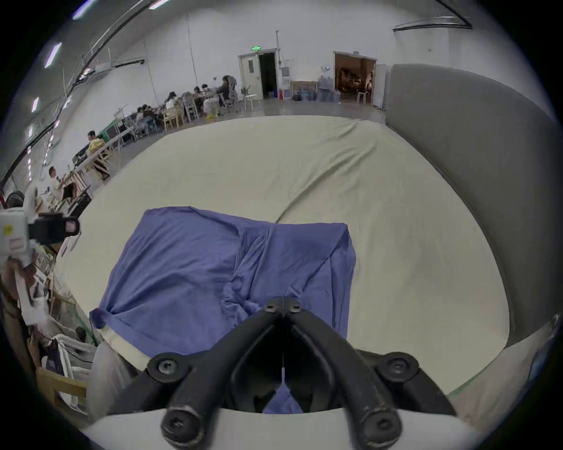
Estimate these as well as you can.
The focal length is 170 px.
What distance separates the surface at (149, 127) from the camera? ~392.9cm
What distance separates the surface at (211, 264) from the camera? ~29.4cm
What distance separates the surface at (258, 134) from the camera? ~78.6cm
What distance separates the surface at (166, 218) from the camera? ~39.7cm
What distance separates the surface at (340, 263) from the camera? ~28.1cm
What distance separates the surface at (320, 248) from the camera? ~29.7cm
